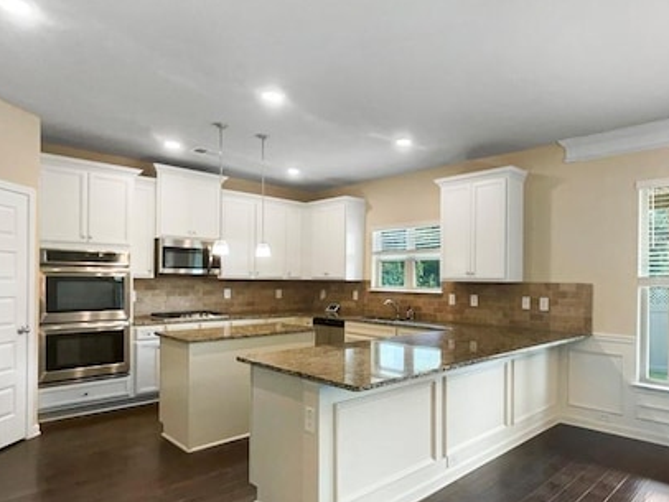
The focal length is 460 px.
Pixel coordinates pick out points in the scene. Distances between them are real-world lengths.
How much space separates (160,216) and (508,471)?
14.2ft

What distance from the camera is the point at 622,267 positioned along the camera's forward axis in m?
3.87

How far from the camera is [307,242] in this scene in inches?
262

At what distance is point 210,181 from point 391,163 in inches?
84.8

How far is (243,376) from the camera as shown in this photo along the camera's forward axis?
153 inches

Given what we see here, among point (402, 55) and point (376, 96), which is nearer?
point (402, 55)

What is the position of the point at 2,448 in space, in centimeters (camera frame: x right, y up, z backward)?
(-255, -156, -368)

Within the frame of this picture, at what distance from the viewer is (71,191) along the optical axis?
4735mm

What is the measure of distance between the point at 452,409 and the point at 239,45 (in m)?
2.62

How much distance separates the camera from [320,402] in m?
2.27

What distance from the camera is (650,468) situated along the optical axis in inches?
119

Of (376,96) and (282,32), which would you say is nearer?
(282,32)

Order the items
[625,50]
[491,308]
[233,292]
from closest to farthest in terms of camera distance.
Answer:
[625,50]
[491,308]
[233,292]

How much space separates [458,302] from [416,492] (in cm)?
281

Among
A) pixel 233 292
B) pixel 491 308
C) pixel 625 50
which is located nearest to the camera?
pixel 625 50

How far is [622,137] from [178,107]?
3726mm

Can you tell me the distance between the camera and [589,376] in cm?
399

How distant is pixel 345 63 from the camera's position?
2943mm

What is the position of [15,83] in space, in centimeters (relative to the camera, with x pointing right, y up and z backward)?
(-215, 112, -350)

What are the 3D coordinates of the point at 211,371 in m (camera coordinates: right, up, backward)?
(-0.97, -0.98, -3.71)

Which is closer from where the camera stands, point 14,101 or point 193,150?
point 14,101

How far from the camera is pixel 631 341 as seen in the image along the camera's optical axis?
374cm

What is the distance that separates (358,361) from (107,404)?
3.35 meters
